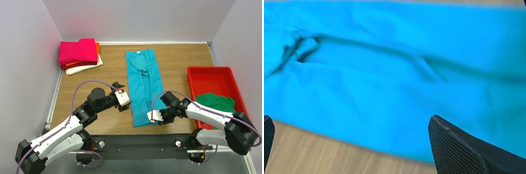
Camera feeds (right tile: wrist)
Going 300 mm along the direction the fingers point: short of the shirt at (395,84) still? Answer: No.
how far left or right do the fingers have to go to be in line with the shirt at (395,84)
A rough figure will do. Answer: Right 5 cm.
